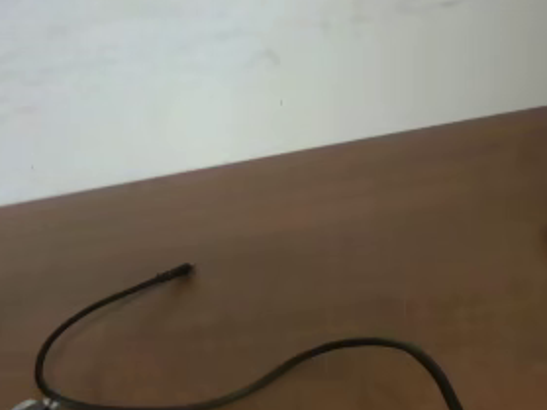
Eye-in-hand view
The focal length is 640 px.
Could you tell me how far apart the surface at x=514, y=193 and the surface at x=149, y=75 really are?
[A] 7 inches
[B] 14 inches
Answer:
B
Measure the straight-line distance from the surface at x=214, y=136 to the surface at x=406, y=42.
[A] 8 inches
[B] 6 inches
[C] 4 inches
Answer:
A
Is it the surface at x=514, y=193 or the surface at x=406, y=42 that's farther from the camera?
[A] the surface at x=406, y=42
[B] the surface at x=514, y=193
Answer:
A
